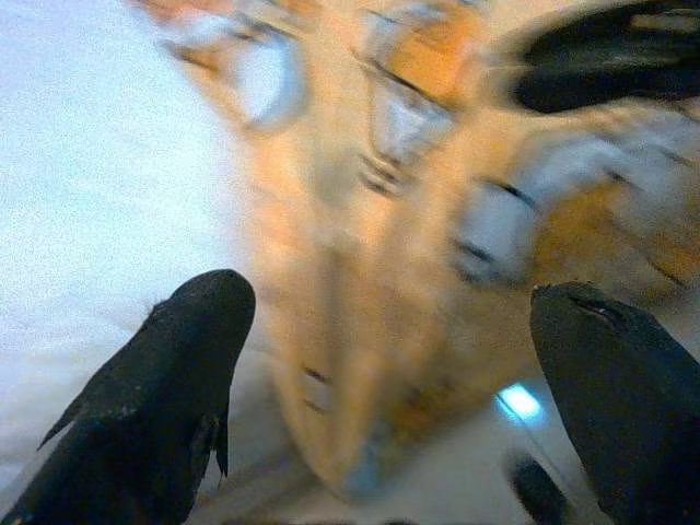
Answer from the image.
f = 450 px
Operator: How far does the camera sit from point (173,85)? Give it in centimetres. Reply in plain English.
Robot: The camera sees point (173,85) at a depth of 39.6cm.
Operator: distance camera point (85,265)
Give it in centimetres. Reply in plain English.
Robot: In camera coordinates, point (85,265) has a depth of 30.7cm.
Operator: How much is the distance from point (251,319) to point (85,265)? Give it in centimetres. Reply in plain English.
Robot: Taking depth into account, point (251,319) and point (85,265) are 26.0cm apart.
